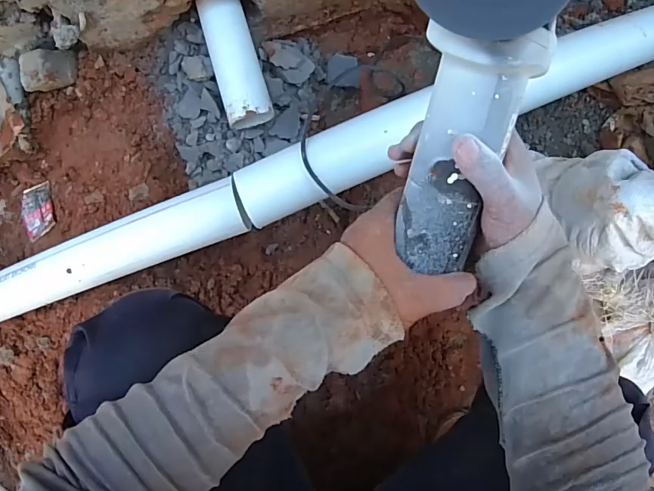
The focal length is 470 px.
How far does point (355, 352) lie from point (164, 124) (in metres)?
0.781

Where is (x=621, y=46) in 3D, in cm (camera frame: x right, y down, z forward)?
(46.4, -30.9, 57.6)

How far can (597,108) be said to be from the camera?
26.05 inches

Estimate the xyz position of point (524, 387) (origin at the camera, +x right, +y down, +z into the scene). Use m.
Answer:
(0.137, 0.101, 0.295)

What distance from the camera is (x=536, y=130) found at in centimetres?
67.9

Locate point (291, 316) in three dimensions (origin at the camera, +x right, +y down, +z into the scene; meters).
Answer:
(-0.022, 0.044, 0.284)

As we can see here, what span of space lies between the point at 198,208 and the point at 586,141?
632 millimetres

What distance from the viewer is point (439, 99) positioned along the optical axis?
0.264m

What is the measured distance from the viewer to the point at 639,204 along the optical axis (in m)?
0.405

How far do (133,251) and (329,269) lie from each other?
48.4 centimetres

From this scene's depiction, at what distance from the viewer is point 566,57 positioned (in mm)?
603

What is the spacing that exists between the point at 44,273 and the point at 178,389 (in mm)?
566

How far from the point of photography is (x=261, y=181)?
24.25 inches

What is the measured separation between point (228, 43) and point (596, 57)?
655 mm

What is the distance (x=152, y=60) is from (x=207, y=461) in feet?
2.829

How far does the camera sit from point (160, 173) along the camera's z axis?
85.6 centimetres

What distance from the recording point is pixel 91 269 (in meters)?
0.679

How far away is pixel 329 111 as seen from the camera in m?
0.949
